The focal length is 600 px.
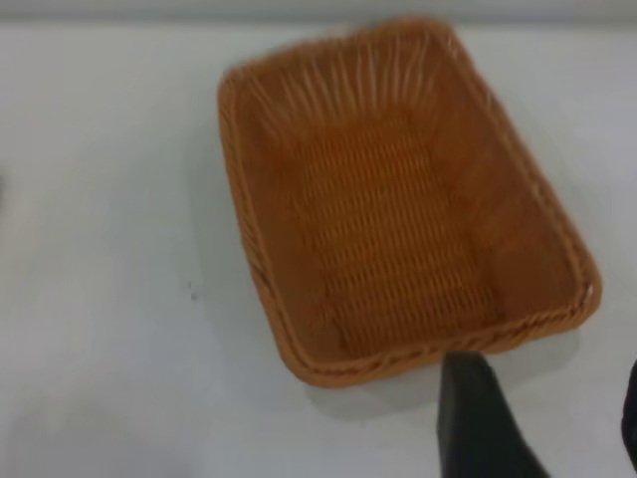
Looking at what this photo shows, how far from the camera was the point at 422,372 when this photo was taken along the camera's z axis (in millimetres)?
436

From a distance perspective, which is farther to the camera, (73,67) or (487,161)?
(73,67)

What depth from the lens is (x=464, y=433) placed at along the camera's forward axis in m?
0.09

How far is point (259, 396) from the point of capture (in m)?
0.44

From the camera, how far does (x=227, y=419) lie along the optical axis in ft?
1.44

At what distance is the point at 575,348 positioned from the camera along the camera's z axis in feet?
1.41

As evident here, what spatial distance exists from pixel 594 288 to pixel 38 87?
22.55 inches

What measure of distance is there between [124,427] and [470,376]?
38.7cm

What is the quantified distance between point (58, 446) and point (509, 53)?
523 millimetres

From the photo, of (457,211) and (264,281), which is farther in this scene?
(457,211)

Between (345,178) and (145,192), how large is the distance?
0.18 m

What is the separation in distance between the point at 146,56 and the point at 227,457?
432 millimetres

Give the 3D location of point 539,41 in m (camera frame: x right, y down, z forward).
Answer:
(0.221, -0.197, 0.595)

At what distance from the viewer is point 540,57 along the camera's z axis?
0.58m

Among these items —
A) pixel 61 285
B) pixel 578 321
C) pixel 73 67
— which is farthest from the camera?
pixel 73 67

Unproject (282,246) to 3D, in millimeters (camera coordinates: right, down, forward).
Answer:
(-23, 2, 441)

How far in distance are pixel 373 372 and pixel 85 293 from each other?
282 millimetres

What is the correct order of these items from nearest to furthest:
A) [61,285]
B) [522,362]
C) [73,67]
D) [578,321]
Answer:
[578,321] < [522,362] < [61,285] < [73,67]

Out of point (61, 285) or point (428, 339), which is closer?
point (428, 339)

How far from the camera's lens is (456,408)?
0.10 meters

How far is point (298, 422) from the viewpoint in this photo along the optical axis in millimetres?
429

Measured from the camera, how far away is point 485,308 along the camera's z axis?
44.4 centimetres

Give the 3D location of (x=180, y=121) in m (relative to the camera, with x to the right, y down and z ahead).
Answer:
(-0.130, -0.120, 0.596)
